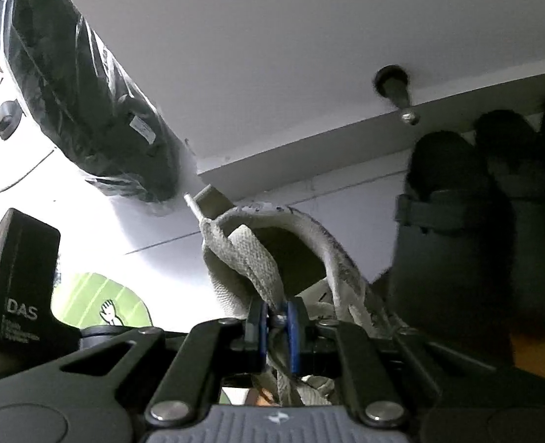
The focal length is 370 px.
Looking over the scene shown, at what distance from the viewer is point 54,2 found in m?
0.341

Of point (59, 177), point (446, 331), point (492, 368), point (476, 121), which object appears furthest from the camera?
point (59, 177)

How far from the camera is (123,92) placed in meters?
0.494

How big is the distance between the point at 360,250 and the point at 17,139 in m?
1.100

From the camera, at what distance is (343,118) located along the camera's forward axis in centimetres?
41.4

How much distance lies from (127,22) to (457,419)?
14.64 inches

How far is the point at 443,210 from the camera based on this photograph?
0.318 metres

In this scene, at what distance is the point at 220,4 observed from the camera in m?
0.290

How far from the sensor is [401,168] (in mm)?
464

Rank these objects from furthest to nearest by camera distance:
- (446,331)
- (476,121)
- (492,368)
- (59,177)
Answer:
(59,177) > (476,121) > (446,331) > (492,368)

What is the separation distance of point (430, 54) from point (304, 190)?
0.811ft

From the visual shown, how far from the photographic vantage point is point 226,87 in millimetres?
369

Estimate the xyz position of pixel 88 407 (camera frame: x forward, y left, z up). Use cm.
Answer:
(5.5, 3.4, -3.4)

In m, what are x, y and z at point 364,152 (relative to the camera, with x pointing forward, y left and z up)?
(0.466, -0.121, 0.091)

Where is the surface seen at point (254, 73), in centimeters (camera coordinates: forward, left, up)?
(35.8, 1.9, 15.3)

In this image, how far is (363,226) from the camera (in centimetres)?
45.5

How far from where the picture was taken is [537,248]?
0.284 meters

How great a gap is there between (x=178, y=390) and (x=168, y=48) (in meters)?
0.341

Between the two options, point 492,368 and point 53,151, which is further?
point 53,151

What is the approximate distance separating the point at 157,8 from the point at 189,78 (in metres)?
0.087

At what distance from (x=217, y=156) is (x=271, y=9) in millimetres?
203

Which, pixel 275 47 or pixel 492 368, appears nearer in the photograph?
pixel 492 368
